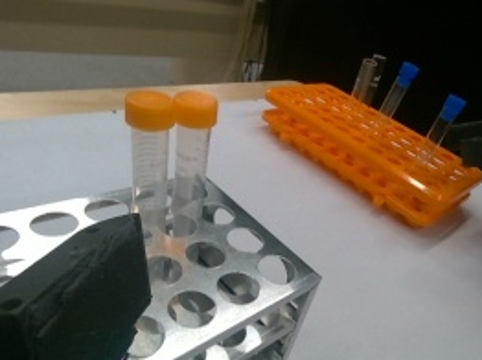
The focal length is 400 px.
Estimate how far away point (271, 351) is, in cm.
22.3
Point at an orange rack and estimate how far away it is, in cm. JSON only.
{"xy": [414, 179], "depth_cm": 37.9}
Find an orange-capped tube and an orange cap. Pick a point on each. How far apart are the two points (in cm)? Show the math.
Orange-capped tube: pixel (194, 101), depth ~ 18.6 cm
Orange cap: pixel (148, 103), depth ~ 17.0 cm
Offset across the image ~ 1.6 cm
Depth offset = 18.6 - 17.0 = 1.6 cm
Straight-line distance = sqrt(offset across the image**2 + depth offset**2) = sqrt(1.6**2 + 1.6**2) = 2.3 cm
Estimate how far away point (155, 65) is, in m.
1.632
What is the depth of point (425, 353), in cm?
27.4
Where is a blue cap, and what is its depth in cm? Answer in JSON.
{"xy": [455, 105], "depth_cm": 34.8}
